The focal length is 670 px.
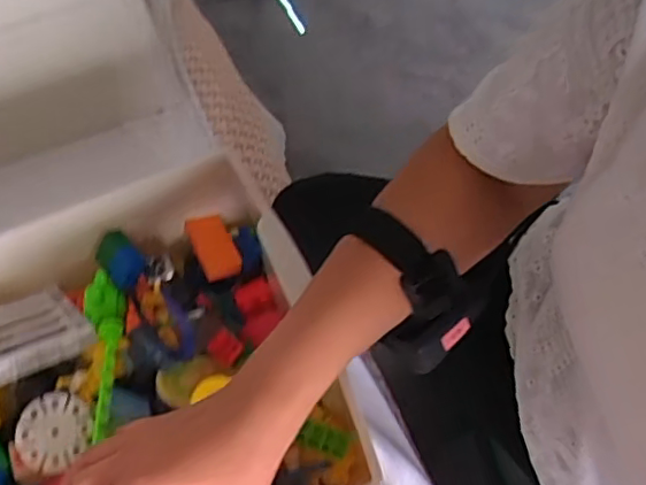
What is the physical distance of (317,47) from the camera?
1.44 m

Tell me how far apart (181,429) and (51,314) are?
0.23 metres

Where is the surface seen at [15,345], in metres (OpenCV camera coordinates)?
(-0.239, 0.080, 0.518)

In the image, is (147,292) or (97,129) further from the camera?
(97,129)

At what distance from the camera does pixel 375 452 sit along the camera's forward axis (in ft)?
1.93

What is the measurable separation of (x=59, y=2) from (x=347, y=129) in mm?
757

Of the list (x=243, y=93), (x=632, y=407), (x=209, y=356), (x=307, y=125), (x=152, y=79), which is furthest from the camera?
(x=307, y=125)

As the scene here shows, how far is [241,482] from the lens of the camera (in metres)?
0.37

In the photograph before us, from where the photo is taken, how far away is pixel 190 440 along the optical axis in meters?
0.37

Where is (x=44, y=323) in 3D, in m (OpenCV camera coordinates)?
(-0.226, 0.066, 0.541)

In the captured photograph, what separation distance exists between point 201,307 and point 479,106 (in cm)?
29.5

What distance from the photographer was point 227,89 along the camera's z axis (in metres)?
0.86

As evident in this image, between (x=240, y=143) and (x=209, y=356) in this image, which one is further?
(x=240, y=143)

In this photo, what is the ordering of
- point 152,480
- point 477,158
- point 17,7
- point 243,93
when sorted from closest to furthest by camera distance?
point 152,480, point 477,158, point 17,7, point 243,93

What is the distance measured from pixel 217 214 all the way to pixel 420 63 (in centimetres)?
91.0

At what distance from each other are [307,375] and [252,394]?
1.30 inches

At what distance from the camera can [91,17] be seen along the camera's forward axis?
669 millimetres

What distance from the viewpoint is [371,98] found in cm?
137.4

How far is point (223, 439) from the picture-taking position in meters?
0.37

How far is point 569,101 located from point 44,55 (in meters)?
0.56

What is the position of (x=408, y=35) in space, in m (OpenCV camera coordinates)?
(0.186, -0.450, 1.446)

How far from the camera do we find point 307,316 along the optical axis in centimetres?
39.1

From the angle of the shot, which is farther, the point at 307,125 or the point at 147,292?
the point at 307,125
